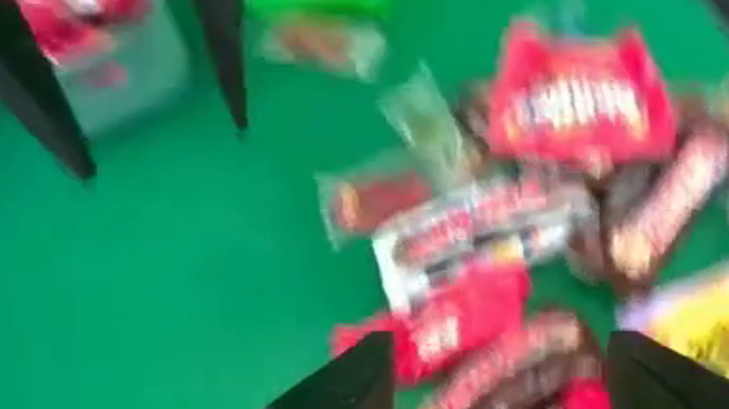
(1) Would the red candy located at [579, 103] go between two walls 57 mm apart?
A. No
B. Yes
Solution: A
